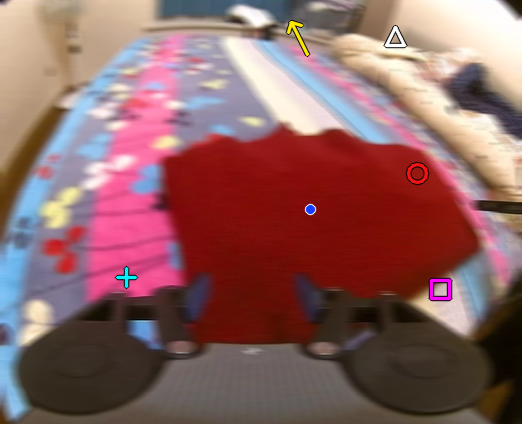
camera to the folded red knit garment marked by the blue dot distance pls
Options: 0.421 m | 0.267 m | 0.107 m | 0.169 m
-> 0.267 m
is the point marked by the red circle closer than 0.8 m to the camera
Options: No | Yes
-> Yes
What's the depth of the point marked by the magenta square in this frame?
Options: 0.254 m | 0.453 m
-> 0.254 m
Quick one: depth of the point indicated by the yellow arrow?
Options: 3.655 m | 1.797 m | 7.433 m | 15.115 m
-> 1.797 m
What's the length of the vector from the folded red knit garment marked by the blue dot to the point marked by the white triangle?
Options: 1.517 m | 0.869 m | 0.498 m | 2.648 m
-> 2.648 m
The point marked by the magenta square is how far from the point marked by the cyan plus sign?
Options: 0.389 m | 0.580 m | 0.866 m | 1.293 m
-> 0.389 m
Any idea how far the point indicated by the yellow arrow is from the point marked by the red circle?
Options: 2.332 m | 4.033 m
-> 2.332 m
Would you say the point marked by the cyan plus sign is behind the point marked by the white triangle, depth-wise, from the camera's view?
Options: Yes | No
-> No
